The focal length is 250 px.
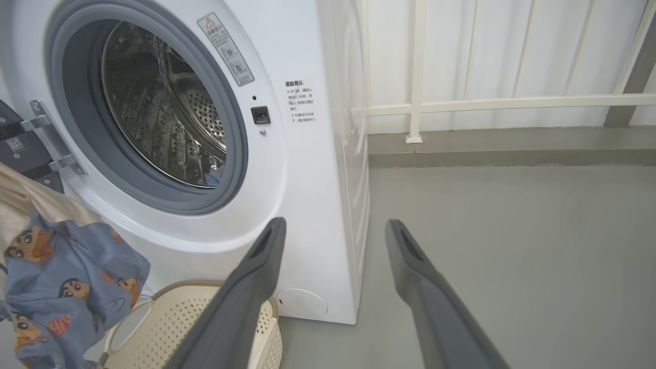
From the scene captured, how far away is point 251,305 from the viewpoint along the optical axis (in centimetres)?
6.6

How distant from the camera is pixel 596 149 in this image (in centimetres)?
83.6

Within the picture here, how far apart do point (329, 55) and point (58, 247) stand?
0.360 metres

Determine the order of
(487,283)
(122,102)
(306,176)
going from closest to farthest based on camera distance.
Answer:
(306,176)
(122,102)
(487,283)

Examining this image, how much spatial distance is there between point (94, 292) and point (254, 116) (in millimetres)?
268

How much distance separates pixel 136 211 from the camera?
0.468 metres

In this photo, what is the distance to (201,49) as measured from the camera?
288 millimetres

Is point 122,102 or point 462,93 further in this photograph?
point 462,93

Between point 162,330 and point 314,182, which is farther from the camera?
point 162,330

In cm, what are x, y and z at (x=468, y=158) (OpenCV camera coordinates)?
(52.5, -10.1, 94.2)

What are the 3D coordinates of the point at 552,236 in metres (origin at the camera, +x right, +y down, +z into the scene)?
(0.583, 0.134, 0.638)

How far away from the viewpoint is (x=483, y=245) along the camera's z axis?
0.647 m

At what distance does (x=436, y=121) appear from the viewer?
1.063 meters

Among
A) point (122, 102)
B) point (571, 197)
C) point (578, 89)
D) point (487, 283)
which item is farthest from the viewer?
point (578, 89)

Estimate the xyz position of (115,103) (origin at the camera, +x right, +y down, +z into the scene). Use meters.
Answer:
(-0.413, -0.157, 0.459)

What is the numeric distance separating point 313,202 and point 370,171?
2.450 ft

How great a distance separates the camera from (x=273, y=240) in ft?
0.281

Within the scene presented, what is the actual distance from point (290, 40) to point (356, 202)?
316 mm

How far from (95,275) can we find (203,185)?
0.285 meters

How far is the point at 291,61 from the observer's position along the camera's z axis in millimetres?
258

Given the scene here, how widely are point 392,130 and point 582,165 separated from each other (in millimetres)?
699

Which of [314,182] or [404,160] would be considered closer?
[314,182]

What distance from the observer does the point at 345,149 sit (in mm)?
350
